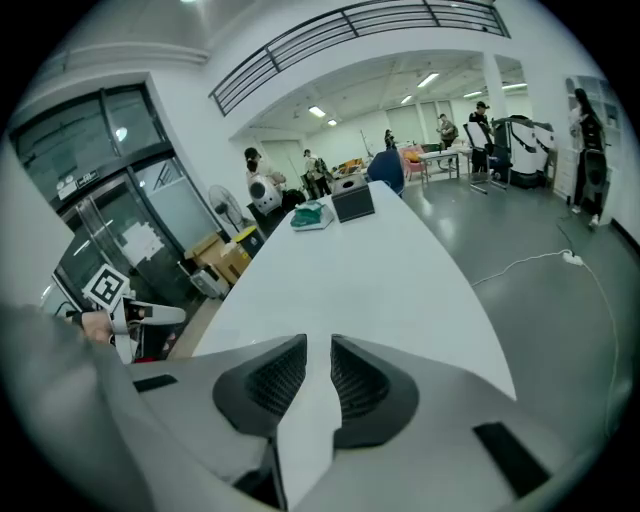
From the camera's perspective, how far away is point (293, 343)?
9.6 cm

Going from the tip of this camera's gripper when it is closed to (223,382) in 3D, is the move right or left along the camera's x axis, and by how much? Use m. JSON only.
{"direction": "left", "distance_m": 0.033}

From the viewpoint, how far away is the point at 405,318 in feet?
0.610

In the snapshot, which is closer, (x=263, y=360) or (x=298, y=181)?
(x=263, y=360)

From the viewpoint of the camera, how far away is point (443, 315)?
0.162 m

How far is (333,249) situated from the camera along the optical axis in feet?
1.294

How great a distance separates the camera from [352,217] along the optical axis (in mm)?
480

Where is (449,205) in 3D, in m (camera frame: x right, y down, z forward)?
(1.722, -0.740, 1.567)

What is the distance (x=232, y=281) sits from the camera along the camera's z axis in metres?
1.938

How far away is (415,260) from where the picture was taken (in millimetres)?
254

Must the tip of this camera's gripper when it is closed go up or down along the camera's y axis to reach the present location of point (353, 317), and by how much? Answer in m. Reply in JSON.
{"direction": "down", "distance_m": 0.034}

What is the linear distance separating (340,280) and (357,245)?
0.114 metres

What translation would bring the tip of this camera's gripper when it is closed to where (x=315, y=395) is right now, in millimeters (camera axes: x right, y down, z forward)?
(2, 115, 45)

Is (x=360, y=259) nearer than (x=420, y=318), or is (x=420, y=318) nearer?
(x=420, y=318)

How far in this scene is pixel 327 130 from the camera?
476.7 centimetres

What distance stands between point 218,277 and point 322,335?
6.786 ft

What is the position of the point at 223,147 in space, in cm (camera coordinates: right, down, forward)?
(-196.8, -233.1, 233.9)

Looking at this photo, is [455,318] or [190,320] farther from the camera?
[190,320]

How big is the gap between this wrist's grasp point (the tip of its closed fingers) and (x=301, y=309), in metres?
0.178

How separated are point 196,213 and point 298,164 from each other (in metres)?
4.222

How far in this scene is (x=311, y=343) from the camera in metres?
0.214

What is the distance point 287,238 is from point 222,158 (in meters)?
3.174

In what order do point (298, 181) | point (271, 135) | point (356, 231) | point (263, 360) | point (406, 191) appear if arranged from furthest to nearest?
point (298, 181) > point (271, 135) > point (406, 191) > point (356, 231) > point (263, 360)

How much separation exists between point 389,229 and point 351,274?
0.558 feet

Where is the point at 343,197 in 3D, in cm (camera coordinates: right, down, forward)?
(7.4, -19.7, 44.3)

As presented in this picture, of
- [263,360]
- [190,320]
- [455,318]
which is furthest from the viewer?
[190,320]

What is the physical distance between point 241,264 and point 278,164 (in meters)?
3.593
